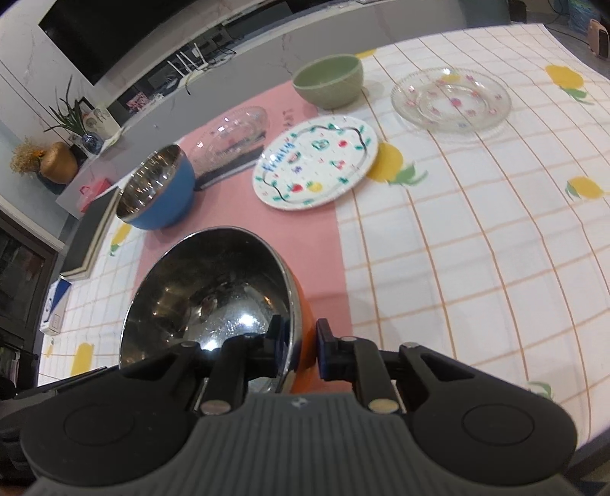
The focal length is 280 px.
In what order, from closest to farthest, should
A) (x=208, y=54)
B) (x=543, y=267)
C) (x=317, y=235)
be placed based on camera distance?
1. (x=543, y=267)
2. (x=317, y=235)
3. (x=208, y=54)

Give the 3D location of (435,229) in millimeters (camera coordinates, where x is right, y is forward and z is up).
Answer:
(108, 211, 22)

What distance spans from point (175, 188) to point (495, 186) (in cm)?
34.1

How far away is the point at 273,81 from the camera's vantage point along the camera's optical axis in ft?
4.137

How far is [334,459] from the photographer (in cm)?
4.1

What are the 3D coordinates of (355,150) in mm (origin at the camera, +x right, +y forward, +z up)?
(57, 280, 111)

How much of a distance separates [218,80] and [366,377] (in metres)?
1.540

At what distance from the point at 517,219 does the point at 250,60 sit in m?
1.412

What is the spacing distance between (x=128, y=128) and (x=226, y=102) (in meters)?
0.652

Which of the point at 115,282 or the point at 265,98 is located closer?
the point at 115,282

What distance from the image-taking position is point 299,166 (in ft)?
1.000

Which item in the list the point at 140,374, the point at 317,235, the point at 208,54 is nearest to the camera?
the point at 140,374

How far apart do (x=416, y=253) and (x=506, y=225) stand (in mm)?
82

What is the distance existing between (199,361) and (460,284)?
178 mm

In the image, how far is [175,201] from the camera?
0.323 m

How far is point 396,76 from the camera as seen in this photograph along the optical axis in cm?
33.6

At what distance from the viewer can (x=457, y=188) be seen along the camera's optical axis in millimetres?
218

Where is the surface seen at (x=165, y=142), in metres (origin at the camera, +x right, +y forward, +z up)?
(-0.811, 1.482, 0.690)

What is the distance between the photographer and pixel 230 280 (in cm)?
16.8

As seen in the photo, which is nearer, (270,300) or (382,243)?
(270,300)

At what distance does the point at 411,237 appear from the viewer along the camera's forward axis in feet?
0.712

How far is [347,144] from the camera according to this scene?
0.290 m
